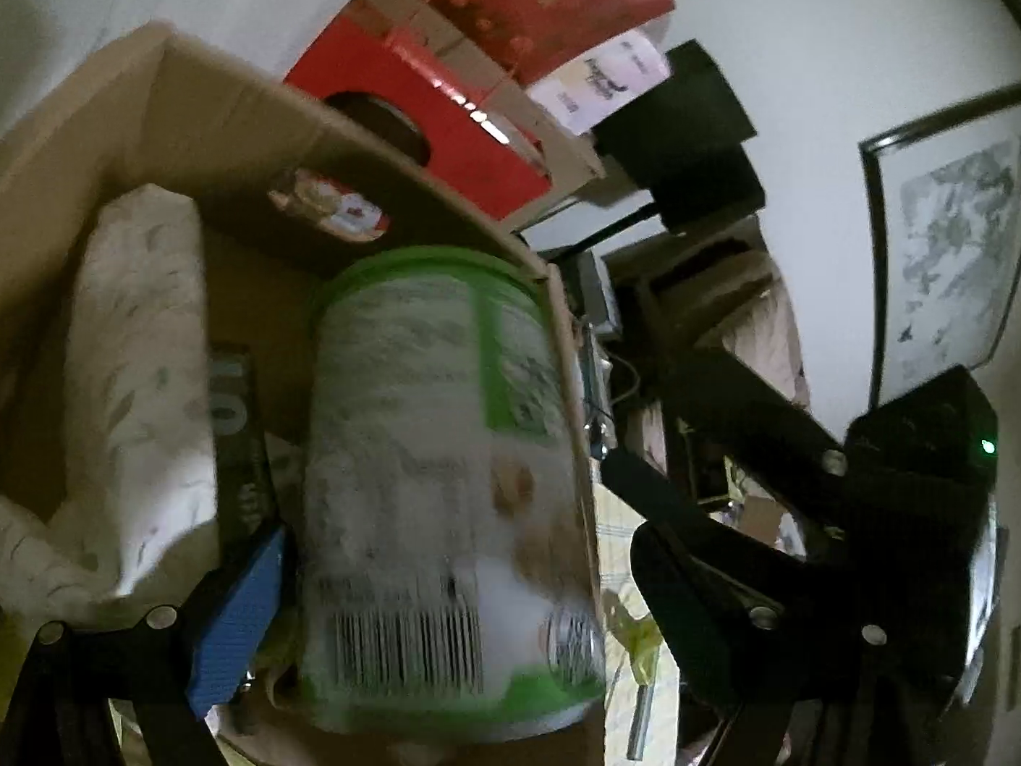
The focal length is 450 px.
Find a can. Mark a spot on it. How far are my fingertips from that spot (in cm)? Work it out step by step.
Where the fingertips would meet: at (464, 518), depth ~ 13.1 cm
Can: at (449, 605), depth ~ 8.9 cm
Ahead = object depth - fingertip depth = 8.9 - 13.1 = -4.2 cm
Right of the fingertips ~ -0.3 cm
Down from the fingertips ~ 0.9 cm
Distance = sqrt(ahead**2 + right**2 + down**2) = sqrt((-4.2)**2 + (-0.3)**2 + 0.9**2) = 4.3 cm
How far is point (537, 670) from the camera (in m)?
0.086
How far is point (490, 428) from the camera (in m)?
0.115
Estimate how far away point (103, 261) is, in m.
0.105
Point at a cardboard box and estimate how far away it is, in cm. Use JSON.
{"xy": [160, 108], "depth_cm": 11.8}
